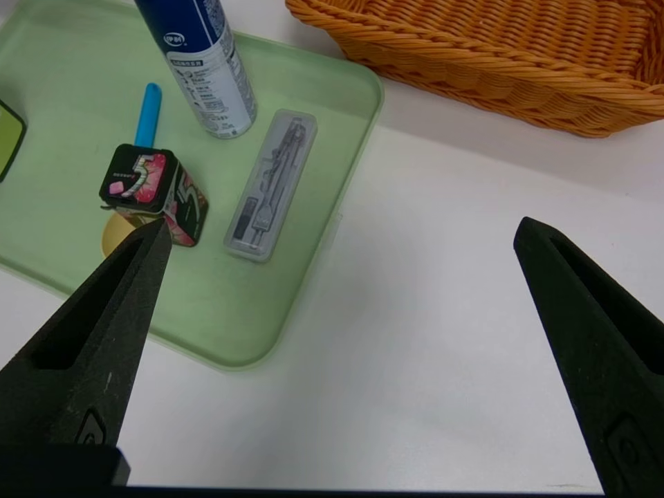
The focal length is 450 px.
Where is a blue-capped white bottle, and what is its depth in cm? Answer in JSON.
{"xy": [186, 23], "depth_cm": 26.0}
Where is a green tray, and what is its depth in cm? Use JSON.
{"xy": [69, 63], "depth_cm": 42.5}
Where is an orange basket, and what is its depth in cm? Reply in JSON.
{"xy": [641, 56], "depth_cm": 34.4}
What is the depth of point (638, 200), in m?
0.323
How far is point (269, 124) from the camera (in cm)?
37.7
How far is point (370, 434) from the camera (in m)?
0.293
